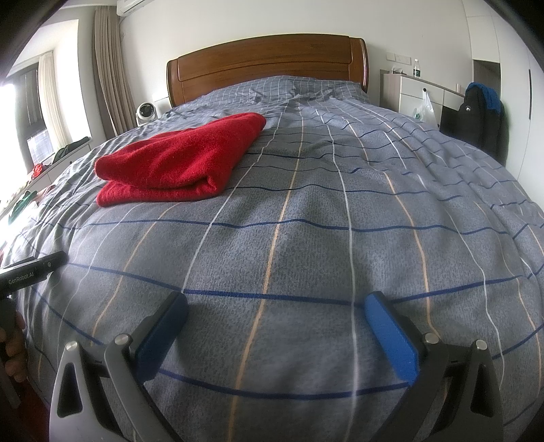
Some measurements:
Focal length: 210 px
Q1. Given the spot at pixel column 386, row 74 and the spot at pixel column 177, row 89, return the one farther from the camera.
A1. The spot at pixel column 177, row 89

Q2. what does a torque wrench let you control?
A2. how tightly a bolt is turned

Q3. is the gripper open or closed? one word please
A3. open

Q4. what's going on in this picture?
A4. it's a bedroom seen from a gripper's camera, with a large bed under a grey checked cover and a folded red cloth lying on it.

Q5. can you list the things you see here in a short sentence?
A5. there's a bed with a checked cover, a folded red cloth, a wooden headboard, a curtain, a white cabinet and some dark clothing.

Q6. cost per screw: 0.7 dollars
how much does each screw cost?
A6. each screw costs 0.7 dollars.

